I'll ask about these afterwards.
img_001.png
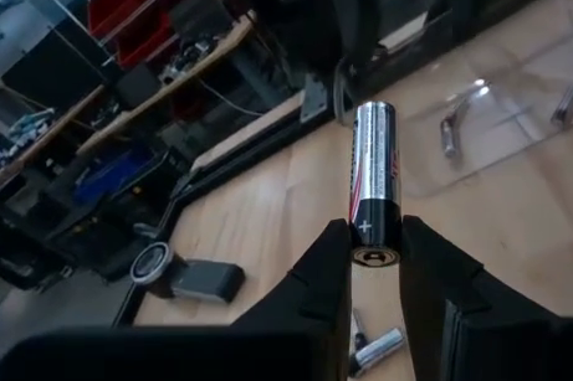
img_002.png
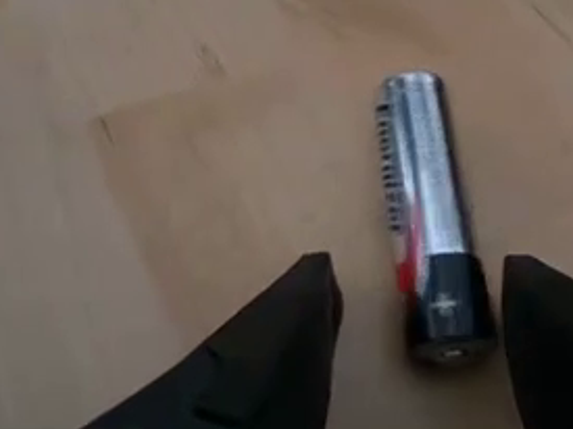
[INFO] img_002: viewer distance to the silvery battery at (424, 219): 109 millimeters
